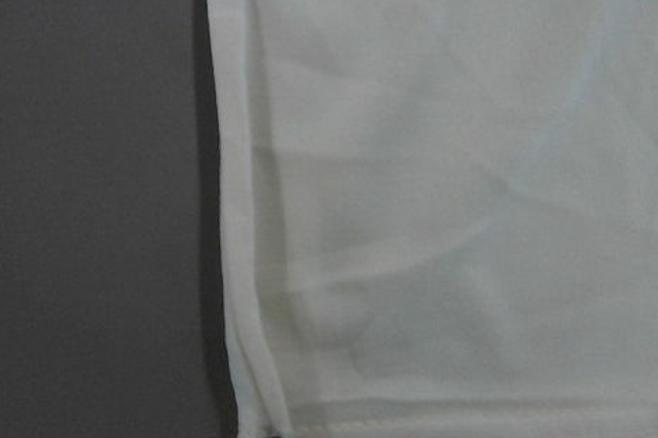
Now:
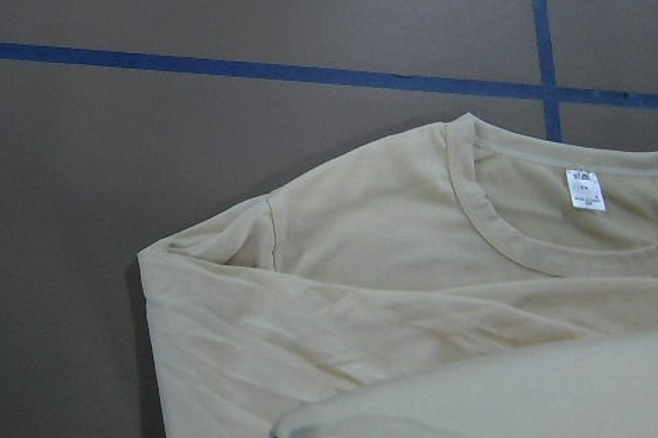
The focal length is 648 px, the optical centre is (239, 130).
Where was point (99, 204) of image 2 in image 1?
out of view
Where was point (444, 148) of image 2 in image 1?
out of view
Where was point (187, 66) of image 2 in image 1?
out of view
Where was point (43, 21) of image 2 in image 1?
out of view
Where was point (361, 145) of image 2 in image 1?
out of view
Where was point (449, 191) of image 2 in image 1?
out of view
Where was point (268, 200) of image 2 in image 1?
out of view
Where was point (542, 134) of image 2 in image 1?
out of view
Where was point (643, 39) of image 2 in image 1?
out of view
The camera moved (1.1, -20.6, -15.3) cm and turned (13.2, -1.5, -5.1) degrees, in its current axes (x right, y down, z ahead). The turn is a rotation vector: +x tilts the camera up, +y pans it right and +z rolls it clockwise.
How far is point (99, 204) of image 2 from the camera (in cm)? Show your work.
Same point in image 1: out of view, so can't triangulate
Depth by eye ~ 37.1 cm
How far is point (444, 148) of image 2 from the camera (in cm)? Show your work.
Same point in image 1: out of view, so can't triangulate
Depth by eye ~ 39.0 cm
